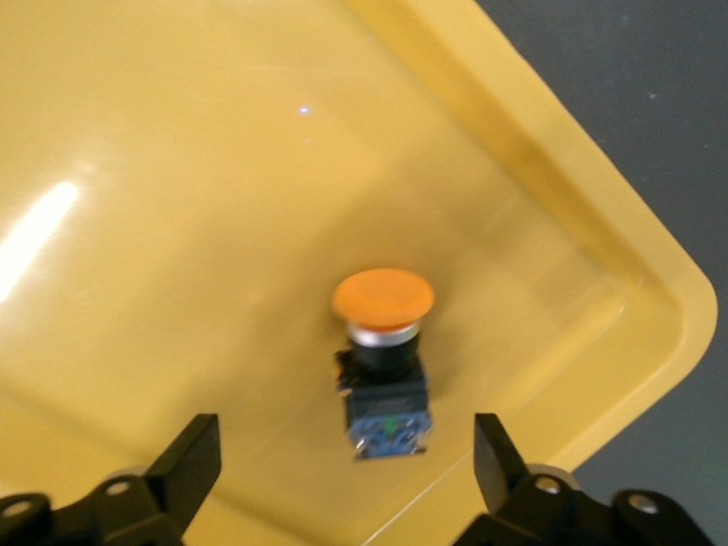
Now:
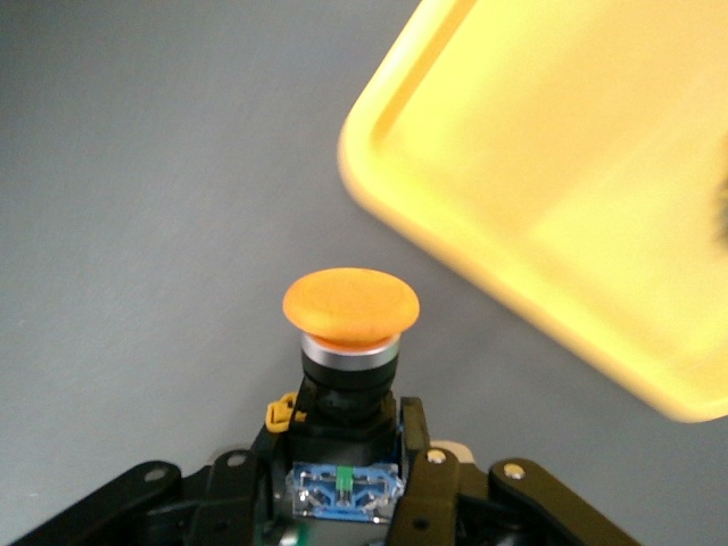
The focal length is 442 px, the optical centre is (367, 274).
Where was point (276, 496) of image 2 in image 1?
on the gripper
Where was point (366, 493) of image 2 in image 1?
moved
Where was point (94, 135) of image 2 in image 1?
out of view
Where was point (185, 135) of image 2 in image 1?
out of view
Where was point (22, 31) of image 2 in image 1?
out of view
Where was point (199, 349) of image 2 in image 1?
out of view
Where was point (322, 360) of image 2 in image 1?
moved
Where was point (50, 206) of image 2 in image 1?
out of view
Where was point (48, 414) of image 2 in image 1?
out of view
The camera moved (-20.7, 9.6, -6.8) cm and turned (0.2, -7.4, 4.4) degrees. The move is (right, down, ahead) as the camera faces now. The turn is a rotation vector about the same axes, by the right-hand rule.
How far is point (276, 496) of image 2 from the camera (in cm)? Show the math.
In image 1: it moves with the camera, so can't triangulate
Depth ≈ 13.3 cm
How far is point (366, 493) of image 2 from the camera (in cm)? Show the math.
In image 1: it moved, so can't triangulate
Depth ≈ 13.1 cm
